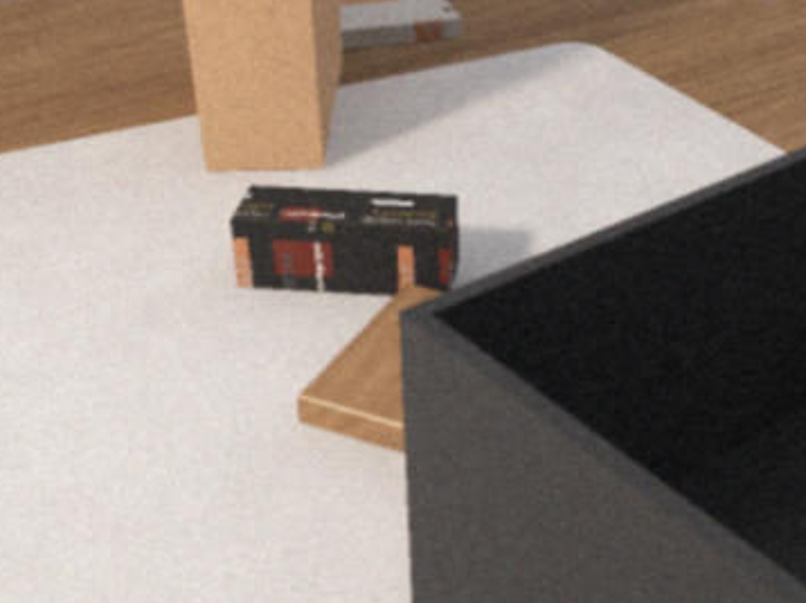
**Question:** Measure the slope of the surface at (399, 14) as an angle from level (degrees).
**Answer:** 2

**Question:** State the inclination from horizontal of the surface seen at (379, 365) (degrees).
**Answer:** 0

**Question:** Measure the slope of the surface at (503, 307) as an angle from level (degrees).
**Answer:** 90

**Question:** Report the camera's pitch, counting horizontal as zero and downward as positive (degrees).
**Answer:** 32

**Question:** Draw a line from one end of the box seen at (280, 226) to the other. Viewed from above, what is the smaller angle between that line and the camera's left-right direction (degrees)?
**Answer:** 9

